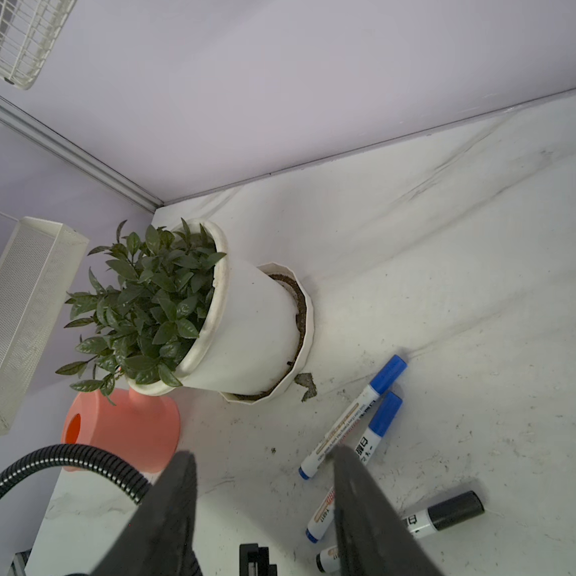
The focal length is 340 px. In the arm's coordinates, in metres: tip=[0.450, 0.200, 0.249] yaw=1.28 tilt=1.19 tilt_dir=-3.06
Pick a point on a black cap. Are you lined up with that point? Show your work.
Black cap: at (460, 508)
Where the gripper would land if it went straight down: (469, 490)
Offset right in the image ≈ -0.008 m
Offset up in the image ≈ -0.011 m
Image right, in the arm's axes = (cos(yaw), sin(yaw)) = (cos(1.28), sin(1.28)) = (0.287, 0.958)
Image up, in the arm's axes = (-sin(yaw), cos(yaw)) = (-0.958, 0.287)
Move = offset right × image right + offset up × image up = -0.008 × (0.287, 0.958) + (-0.011) × (-0.958, 0.287) = (0.008, -0.011) m
New position = tip + move = (0.450, 0.200) + (0.008, -0.011) = (0.458, 0.189) m
Distance to move = √(0.008² + (-0.011)²) = 0.014 m
Lined up (within 0.02 m)? 0.014 < 0.02, so yes
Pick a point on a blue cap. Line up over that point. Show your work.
Blue cap: at (390, 405)
Where the gripper would land if it went straight down: (469, 490)
Offset right in the image ≈ -0.041 m
Offset up in the image ≈ 0.058 m
Image right, in the arm's axes = (cos(yaw), sin(yaw)) = (cos(1.28), sin(1.28)) = (0.287, 0.958)
Image up, in the arm's axes = (-sin(yaw), cos(yaw)) = (-0.958, 0.287)
Move = offset right × image right + offset up × image up = -0.041 × (0.287, 0.958) + 0.058 × (-0.958, 0.287) = (-0.067, -0.023) m
New position = tip + move = (0.450, 0.200) + (-0.067, -0.023) = (0.383, 0.177) m
Distance to move = √((-0.067)² + (-0.023)²) = 0.071 m
Lined up already (within 0.02 m)? 0.071 ≥ 0.02, so no
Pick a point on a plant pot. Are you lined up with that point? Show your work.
Plant pot: at (243, 351)
Where the gripper would land if it went straight down: (469, 490)
Offset right in the image ≈ -0.139 m
Offset up in the image ≈ 0.106 m
Image right, in the arm's axes = (cos(yaw), sin(yaw)) = (cos(1.28), sin(1.28)) = (0.287, 0.958)
Image up, in the arm's axes = (-sin(yaw), cos(yaw)) = (-0.958, 0.287)
Move = offset right × image right + offset up × image up = -0.139 × (0.287, 0.958) + 0.106 × (-0.958, 0.287) = (-0.141, -0.103) m
New position = tip + move = (0.450, 0.200) + (-0.141, -0.103) = (0.309, 0.097) m
Distance to move = √((-0.141)² + (-0.103)²) = 0.175 m
Lined up (within 0.02 m)? 0.175 ≥ 0.02, so no
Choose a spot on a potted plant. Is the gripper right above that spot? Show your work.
Potted plant: at (193, 322)
Where the gripper would land if it went straight down: (469, 490)
Offset right in the image ≈ -0.148 m
Offset up in the image ≈ 0.117 m
Image right, in the arm's axes = (cos(yaw), sin(yaw)) = (cos(1.28), sin(1.28)) = (0.287, 0.958)
Image up, in the arm's axes = (-sin(yaw), cos(yaw)) = (-0.958, 0.287)
Move = offset right × image right + offset up × image up = -0.148 × (0.287, 0.958) + 0.117 × (-0.958, 0.287) = (-0.155, -0.108) m
New position = tip + move = (0.450, 0.200) + (-0.155, -0.108) = (0.295, 0.092) m
Distance to move = √((-0.155)² + (-0.108)²) = 0.189 m
Lined up (within 0.02 m)? 0.189 ≥ 0.02, so no
